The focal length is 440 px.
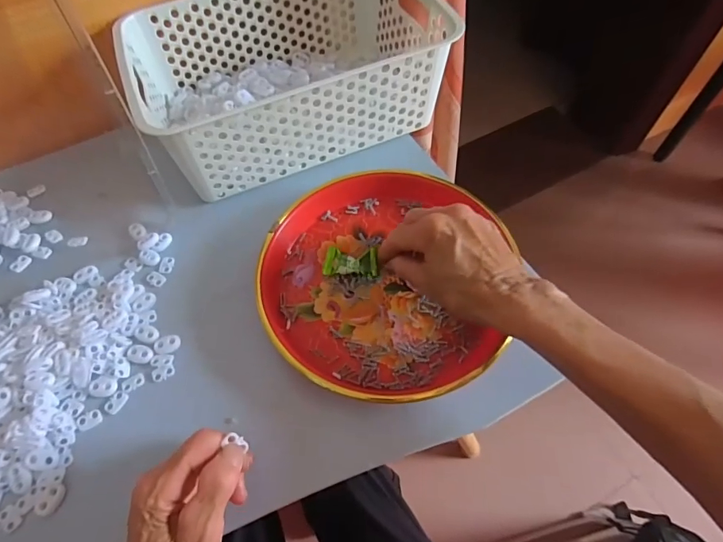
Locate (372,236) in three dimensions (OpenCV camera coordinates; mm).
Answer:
(9, -34, 428)

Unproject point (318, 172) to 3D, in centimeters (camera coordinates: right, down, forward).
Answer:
(-4.8, -10.8, 48.3)

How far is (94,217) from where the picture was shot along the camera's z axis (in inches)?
17.32

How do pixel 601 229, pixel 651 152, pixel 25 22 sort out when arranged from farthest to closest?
pixel 601 229
pixel 651 152
pixel 25 22

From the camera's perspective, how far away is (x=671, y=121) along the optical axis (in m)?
1.439

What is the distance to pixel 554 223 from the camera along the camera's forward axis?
1.779m

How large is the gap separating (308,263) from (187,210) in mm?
146

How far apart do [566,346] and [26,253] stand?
18.91 inches

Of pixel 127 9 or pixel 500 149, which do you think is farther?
pixel 500 149

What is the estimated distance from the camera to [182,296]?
409 millimetres

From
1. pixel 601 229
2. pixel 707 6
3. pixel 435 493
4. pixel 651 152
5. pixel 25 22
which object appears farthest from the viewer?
pixel 601 229

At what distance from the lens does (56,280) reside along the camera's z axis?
40.9cm

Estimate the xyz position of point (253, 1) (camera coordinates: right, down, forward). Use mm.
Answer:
(-123, -302, 489)

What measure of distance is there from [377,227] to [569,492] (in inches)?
33.51

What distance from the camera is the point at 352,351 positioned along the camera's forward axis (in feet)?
1.205

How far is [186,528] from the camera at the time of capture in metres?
0.250

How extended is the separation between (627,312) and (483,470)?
991mm

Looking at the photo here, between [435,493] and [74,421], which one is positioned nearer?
[74,421]

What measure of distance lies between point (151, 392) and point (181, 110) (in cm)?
31.1

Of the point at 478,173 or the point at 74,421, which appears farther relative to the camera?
the point at 478,173

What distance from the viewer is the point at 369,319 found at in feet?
1.261

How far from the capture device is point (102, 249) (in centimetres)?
42.6

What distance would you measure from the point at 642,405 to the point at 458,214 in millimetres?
164
